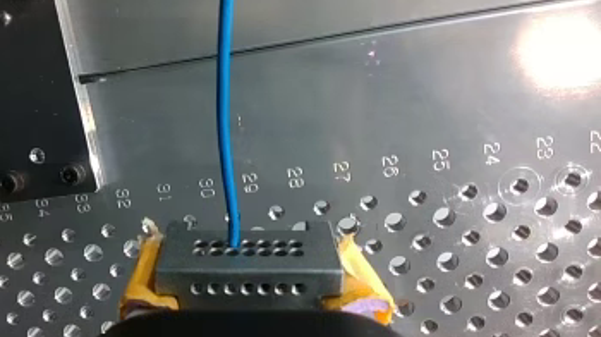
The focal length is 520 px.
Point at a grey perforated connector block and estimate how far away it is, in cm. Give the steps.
Location: (280, 272)
Endpoints: (157, 265), (340, 265)
Span in pixels = 340 − 157 = 183 px
Physical span ≈ 4.0 cm
Depth = focal length × physical span / span in pixels = 520 × 4.0 / 183 = 11.4 cm
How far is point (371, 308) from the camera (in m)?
0.113
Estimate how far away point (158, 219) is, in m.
0.238
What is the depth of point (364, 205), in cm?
22.5
